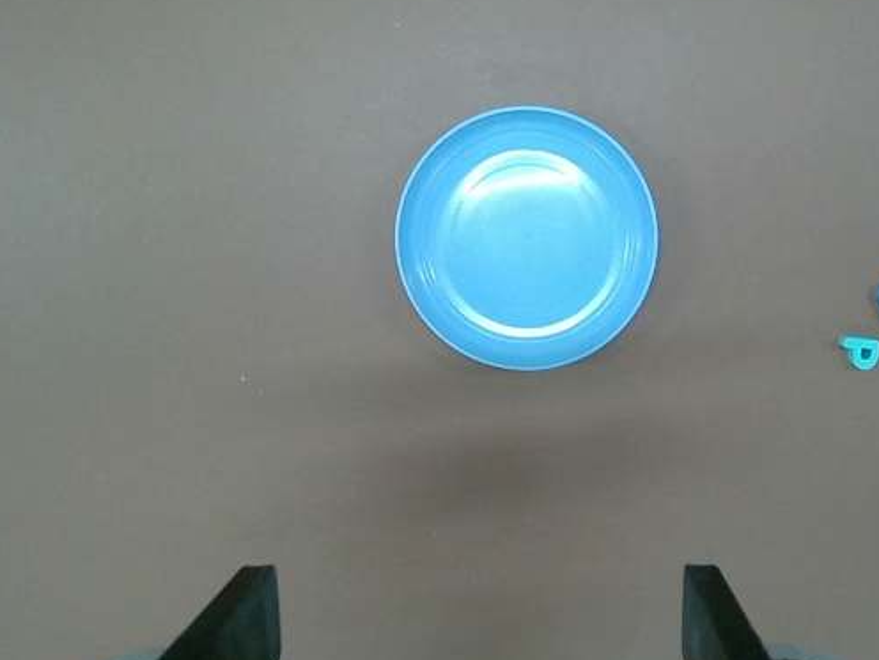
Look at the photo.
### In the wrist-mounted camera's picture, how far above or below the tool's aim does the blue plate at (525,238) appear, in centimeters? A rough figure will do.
9 centimetres up

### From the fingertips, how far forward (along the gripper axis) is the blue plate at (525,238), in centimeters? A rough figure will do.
38 centimetres

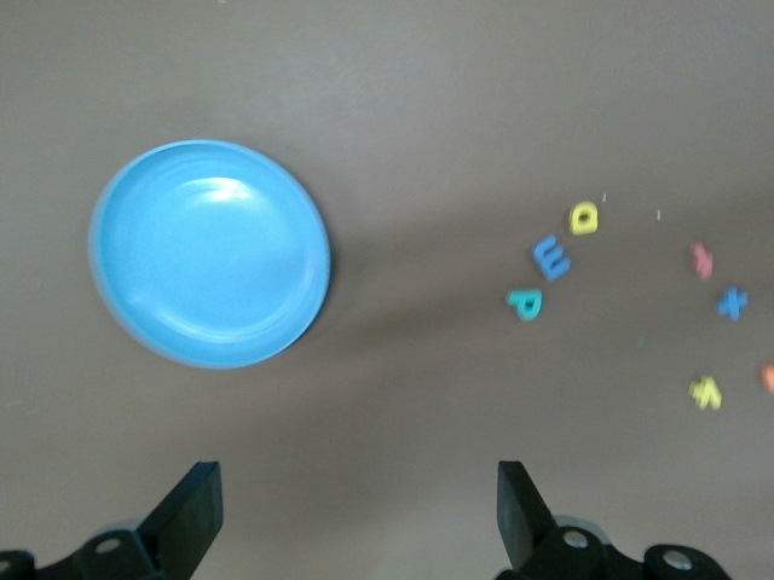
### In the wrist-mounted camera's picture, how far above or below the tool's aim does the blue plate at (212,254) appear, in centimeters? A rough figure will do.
8 centimetres up

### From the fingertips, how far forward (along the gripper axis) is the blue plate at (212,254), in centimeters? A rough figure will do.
26 centimetres

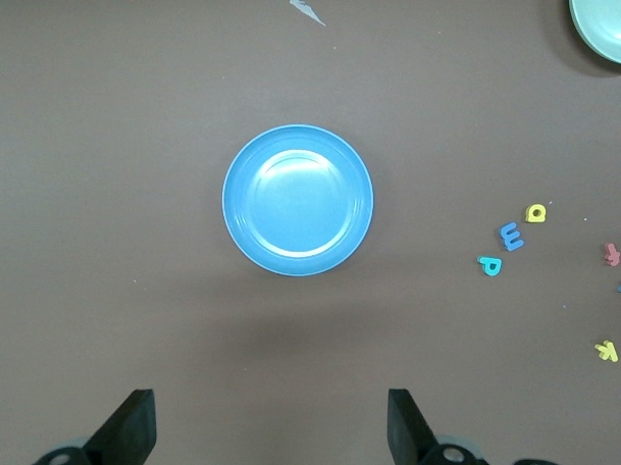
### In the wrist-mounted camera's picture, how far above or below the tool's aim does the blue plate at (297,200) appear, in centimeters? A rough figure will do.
10 centimetres up

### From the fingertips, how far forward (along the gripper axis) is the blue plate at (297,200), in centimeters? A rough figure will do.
38 centimetres

